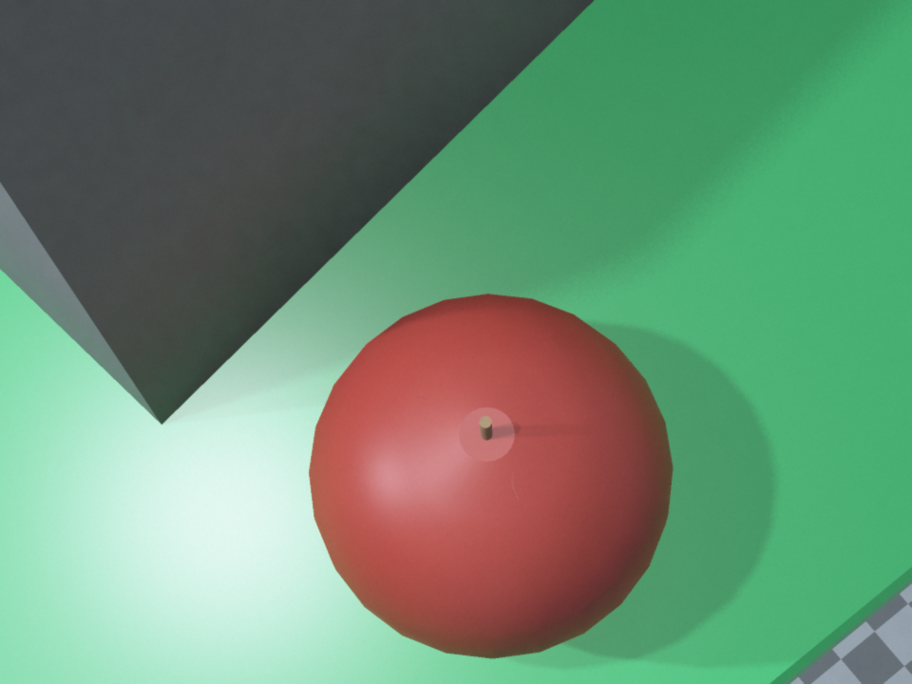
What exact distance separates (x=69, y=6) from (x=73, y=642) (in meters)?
0.212

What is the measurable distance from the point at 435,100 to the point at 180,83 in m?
0.127

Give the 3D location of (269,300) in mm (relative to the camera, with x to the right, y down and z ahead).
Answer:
(-45, -10, 532)

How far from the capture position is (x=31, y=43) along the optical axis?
350mm

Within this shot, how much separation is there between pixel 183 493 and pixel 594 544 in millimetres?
118

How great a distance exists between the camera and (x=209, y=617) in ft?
1.710

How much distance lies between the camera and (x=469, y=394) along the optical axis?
0.458 m

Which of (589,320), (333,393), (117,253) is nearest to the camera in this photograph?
(117,253)

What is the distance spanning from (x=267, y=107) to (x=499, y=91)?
0.122 metres

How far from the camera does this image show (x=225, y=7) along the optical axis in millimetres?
396

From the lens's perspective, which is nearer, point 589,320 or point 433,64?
point 433,64

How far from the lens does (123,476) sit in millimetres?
532

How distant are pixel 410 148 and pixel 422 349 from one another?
81 millimetres

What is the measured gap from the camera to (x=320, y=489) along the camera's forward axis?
47.5 cm

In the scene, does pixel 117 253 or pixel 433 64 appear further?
pixel 433 64

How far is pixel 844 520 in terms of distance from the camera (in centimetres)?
52.2

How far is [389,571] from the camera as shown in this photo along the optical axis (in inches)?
18.21

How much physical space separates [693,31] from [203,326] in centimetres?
14.9

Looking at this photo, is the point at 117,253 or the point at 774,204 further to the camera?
the point at 774,204

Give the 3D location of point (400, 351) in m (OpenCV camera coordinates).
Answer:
(-0.012, 0.002, 0.470)

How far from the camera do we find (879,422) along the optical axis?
0.529m

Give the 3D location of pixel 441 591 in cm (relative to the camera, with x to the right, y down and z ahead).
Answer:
(-0.3, 5.2, 45.9)

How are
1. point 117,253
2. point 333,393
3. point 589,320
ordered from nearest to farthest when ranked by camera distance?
point 117,253
point 333,393
point 589,320
